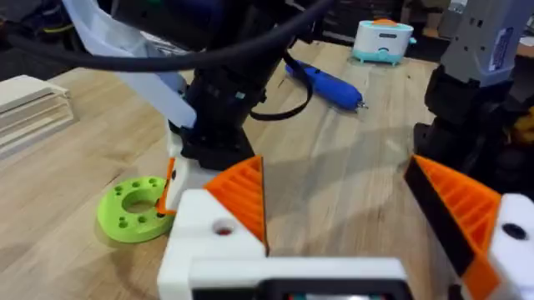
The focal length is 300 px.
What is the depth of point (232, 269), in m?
0.119
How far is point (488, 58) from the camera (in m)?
0.333
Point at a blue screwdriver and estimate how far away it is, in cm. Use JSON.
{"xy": [340, 92], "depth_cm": 57.4}
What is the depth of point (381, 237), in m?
0.353
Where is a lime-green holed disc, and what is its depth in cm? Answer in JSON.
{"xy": [130, 227], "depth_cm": 31.5}
